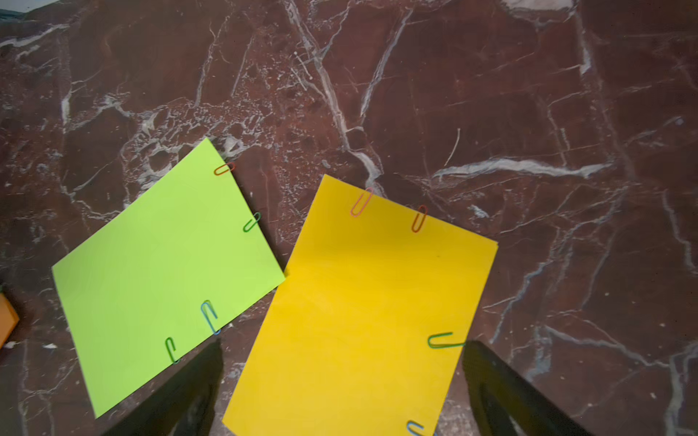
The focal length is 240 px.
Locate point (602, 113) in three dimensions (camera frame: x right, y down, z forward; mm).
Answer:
(210, -76, 197)

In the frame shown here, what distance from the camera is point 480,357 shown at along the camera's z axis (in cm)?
8.5

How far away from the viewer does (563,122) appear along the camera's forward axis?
0.657 feet

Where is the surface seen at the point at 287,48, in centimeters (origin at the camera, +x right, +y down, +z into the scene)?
(-5.8, -16.1, 25.6)

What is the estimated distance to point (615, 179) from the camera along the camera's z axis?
187 millimetres

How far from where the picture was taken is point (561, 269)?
182 millimetres

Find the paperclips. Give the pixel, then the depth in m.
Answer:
(224, 168), 0.242 m

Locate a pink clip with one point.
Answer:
[361,202]

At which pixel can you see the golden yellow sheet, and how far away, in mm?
(358, 302), 200 mm

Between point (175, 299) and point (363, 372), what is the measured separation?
0.589 feet

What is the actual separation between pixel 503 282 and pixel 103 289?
0.362 m

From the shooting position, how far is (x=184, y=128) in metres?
0.259

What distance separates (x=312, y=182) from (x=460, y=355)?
176mm

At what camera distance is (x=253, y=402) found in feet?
0.655

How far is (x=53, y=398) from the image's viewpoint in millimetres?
229

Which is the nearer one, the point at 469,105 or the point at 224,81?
the point at 469,105

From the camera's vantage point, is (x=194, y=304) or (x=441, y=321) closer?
(x=441, y=321)

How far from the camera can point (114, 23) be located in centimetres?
30.3

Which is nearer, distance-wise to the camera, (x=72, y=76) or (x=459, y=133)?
(x=459, y=133)

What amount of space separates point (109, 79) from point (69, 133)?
0.073 m
